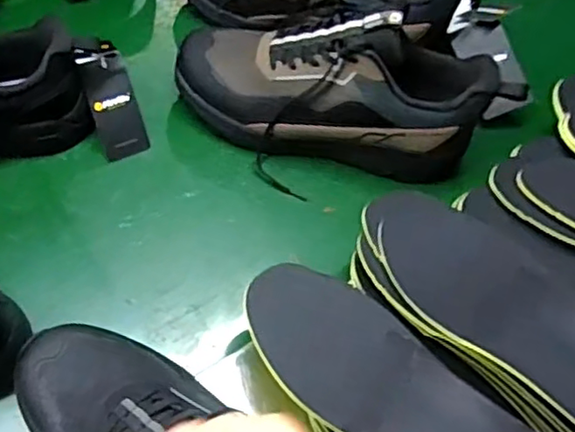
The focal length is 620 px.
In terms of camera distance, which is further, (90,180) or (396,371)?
(90,180)

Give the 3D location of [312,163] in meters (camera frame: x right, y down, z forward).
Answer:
(0.021, -0.057, 0.714)

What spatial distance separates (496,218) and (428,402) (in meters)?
0.226

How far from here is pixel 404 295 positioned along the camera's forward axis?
547mm

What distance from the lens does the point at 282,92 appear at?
2.143 ft

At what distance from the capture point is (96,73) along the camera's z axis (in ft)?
2.059

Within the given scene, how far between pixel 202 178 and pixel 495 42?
14.51 inches

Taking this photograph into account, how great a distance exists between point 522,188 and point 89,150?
43.5 centimetres

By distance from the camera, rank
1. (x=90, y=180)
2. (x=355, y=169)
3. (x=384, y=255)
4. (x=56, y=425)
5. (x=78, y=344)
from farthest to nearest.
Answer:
(x=355, y=169) → (x=90, y=180) → (x=384, y=255) → (x=78, y=344) → (x=56, y=425)

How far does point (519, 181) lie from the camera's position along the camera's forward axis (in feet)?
2.211

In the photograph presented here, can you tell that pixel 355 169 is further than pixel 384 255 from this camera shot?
Yes

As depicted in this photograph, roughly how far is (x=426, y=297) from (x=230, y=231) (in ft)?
0.679

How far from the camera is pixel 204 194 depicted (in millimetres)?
668

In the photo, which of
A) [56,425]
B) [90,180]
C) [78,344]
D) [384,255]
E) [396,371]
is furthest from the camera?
[90,180]

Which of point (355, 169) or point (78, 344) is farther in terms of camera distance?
point (355, 169)

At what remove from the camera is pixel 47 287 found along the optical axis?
1.846 feet

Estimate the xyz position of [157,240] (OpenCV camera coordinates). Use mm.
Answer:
(-135, 25, 625)

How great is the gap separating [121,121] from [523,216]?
1.341 feet

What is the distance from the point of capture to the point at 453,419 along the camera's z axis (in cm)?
47.7

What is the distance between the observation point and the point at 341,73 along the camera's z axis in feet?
2.084

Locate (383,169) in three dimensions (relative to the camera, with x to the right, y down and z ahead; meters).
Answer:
(0.094, -0.049, 0.713)

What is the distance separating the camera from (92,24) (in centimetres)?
78.1

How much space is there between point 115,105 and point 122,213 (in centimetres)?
11.9
